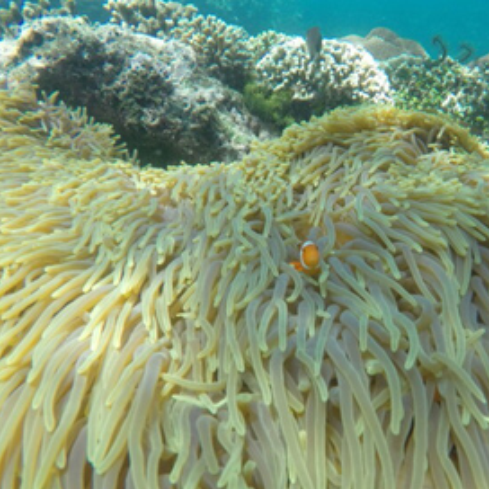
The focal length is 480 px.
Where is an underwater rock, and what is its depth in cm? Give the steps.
Location: (135, 90)
Edge pixels: (6, 40), (250, 141)
Size in pixels = sqrt((250 - 6)^2 + (141 - 40)^2) = 264 px
Physical size: about 42.0 cm
Depth = focal length * physical size / size in pixels = 480 * 42.0 / 264 = 76.4 cm
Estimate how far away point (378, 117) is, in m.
0.556
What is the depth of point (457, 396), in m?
0.350
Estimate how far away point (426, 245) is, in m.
0.404
